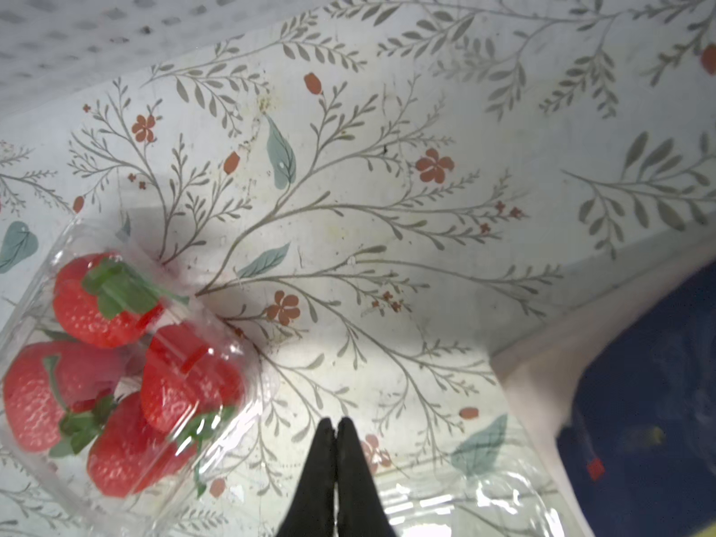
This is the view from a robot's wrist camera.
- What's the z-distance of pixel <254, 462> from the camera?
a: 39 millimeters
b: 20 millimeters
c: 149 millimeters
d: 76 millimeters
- c
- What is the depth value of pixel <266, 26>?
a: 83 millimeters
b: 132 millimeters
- b
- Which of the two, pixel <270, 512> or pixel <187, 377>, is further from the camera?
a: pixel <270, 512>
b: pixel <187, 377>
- a
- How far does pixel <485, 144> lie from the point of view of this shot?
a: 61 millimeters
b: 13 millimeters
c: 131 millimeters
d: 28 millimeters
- c
